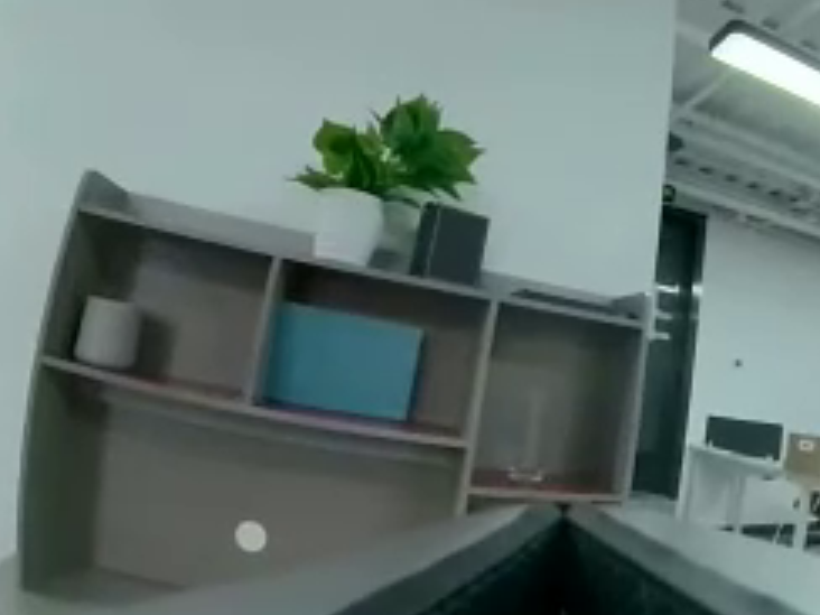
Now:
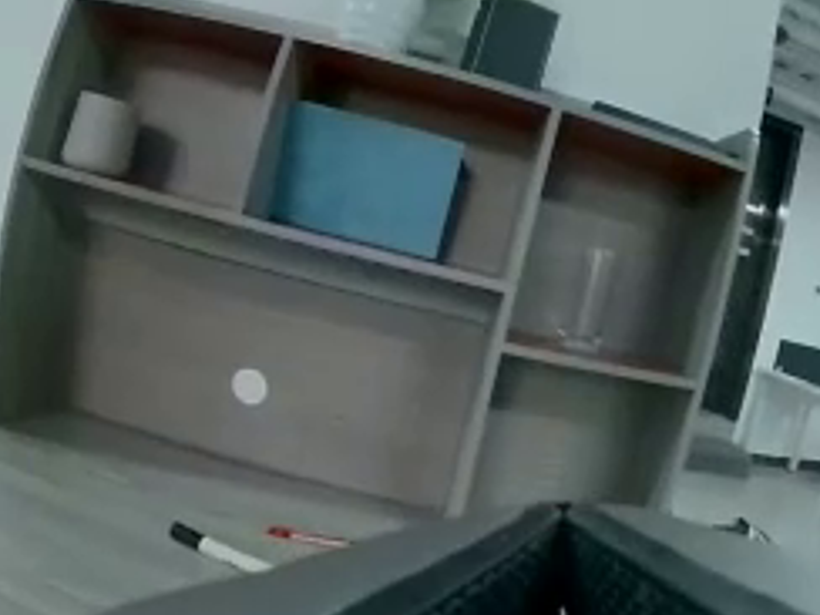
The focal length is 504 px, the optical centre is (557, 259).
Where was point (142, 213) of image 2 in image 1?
[152, 400]
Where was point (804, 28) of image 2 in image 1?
[699, 133]
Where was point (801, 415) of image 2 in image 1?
[737, 484]
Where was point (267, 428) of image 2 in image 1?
[268, 570]
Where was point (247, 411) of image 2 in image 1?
[250, 558]
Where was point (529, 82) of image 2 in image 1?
[471, 279]
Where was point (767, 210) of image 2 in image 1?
[682, 289]
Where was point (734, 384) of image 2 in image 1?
[670, 463]
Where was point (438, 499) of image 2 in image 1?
hidden
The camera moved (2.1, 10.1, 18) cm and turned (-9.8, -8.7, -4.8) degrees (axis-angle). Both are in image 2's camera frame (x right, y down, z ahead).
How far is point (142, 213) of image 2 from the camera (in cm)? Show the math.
In image 1: (152, 400)
Lens distortion: too large to triangulate
Depth ≈ 56.0 cm
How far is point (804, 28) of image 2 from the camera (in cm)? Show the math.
In image 1: (699, 133)
Lens distortion: too large to triangulate
Depth ≈ 249.8 cm
